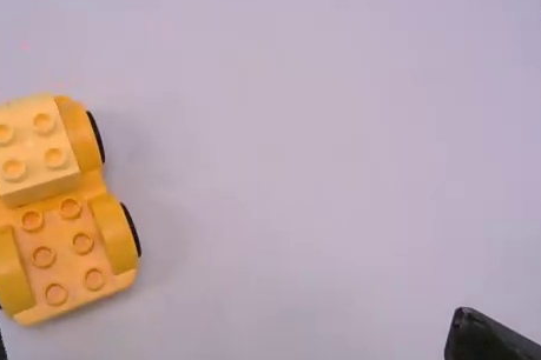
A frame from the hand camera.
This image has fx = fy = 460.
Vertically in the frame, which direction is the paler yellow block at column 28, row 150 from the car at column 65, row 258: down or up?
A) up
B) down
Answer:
A
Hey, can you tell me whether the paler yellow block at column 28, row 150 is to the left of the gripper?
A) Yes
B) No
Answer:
A
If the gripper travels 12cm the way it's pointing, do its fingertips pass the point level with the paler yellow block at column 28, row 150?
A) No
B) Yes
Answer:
B
